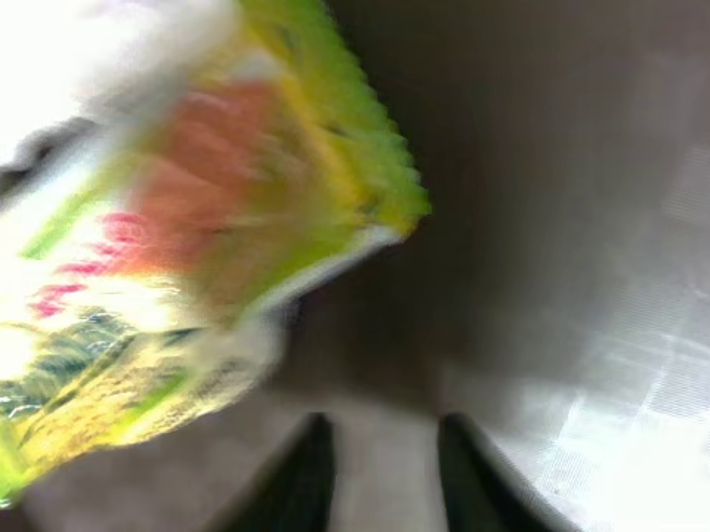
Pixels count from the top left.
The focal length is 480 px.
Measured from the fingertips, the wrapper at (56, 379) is 0.06 m away.
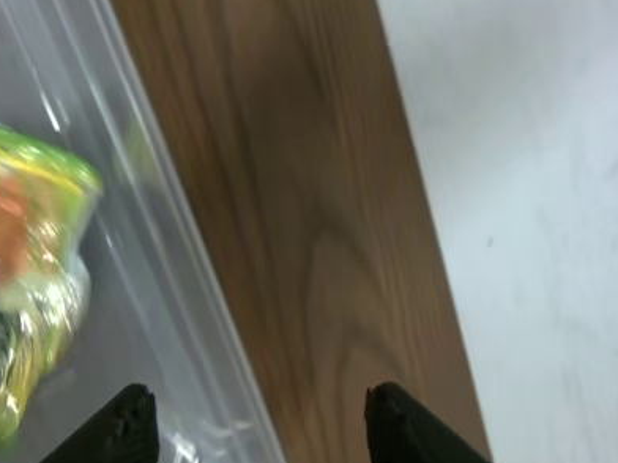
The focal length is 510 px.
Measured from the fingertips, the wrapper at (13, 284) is 0.15 m away.
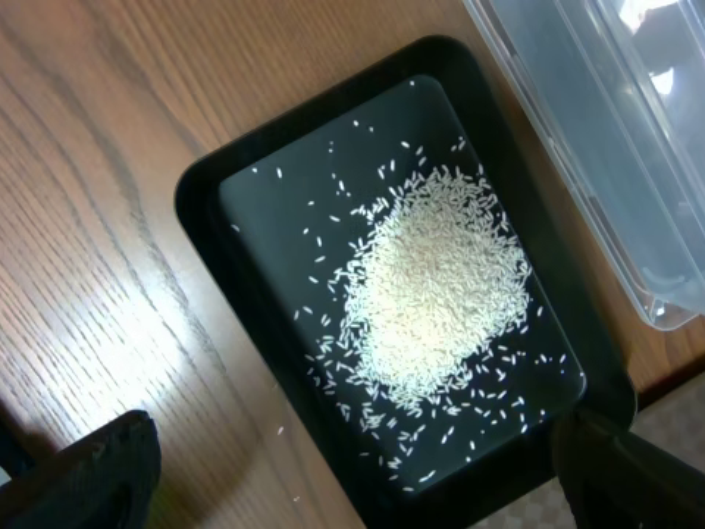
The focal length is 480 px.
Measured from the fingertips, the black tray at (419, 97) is 0.25 m away.
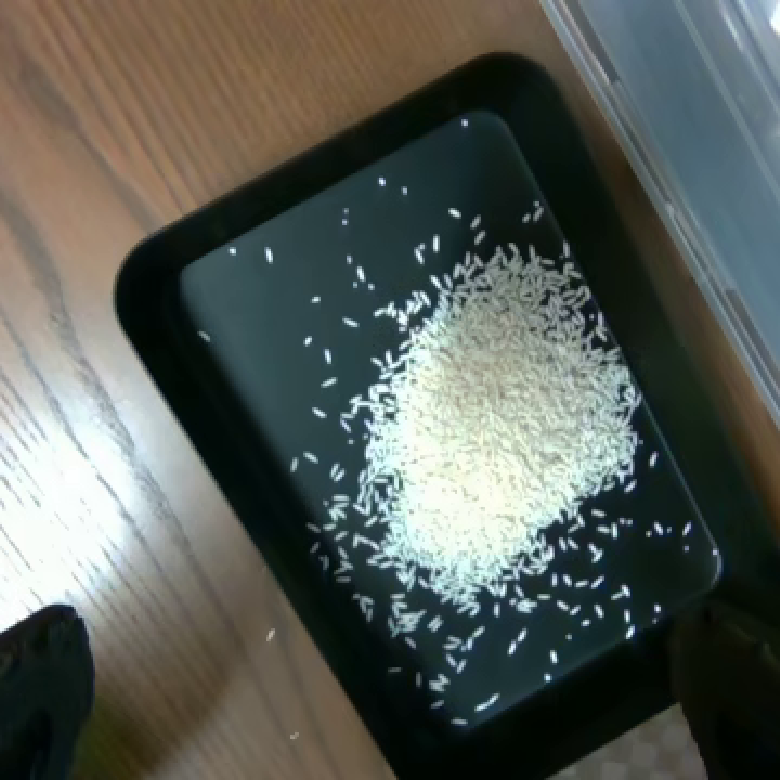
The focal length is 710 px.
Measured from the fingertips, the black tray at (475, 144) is 0.25 m away.
